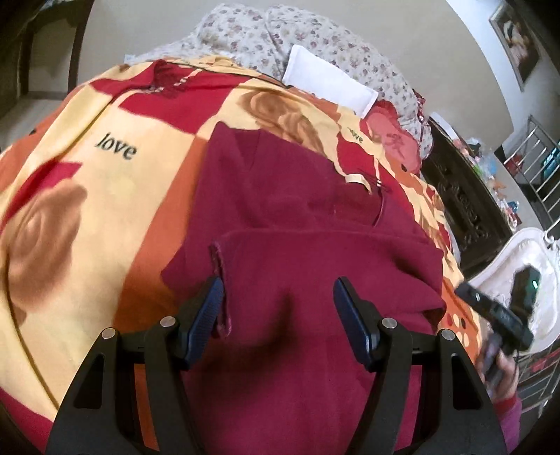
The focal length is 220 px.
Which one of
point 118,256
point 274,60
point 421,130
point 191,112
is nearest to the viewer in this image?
point 118,256

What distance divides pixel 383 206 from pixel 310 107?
0.26 m

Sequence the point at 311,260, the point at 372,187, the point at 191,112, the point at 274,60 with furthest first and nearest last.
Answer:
the point at 274,60 > the point at 372,187 > the point at 191,112 > the point at 311,260

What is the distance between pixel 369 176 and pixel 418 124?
33.82 inches

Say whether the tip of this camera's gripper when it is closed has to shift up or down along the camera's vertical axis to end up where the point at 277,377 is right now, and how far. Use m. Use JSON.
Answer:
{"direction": "down", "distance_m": 0.084}

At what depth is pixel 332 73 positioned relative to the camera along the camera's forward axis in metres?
0.67

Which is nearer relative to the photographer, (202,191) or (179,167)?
(202,191)

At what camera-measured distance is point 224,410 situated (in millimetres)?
114

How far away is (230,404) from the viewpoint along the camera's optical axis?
4.68 inches

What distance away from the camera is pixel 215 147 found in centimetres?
17.5

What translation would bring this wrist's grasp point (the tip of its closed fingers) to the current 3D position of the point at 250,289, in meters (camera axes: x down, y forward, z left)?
(0.012, 0.030, 0.020)

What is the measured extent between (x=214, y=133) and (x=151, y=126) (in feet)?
0.30

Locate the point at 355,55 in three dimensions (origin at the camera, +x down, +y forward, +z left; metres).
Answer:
(-0.752, 0.666, -0.341)

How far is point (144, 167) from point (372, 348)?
0.23m

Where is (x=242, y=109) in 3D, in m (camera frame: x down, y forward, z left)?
(-0.188, 0.300, 0.055)

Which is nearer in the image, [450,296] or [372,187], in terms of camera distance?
[372,187]

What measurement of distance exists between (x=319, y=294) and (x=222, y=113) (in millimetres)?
277

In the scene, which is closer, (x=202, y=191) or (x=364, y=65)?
(x=202, y=191)

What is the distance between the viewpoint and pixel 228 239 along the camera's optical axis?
0.15 meters

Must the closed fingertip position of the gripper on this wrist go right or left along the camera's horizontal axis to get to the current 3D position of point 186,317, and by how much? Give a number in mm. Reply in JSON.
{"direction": "left", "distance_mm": 37}

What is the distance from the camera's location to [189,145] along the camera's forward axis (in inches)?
8.36

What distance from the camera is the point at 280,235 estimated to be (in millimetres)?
177

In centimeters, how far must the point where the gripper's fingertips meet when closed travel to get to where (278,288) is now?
4.2

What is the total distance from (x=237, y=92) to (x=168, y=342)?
14.83 inches

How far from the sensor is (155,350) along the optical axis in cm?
5.7

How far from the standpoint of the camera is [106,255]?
127 mm

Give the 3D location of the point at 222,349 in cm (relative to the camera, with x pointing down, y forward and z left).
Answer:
(9.2, 14.2, 4.2)
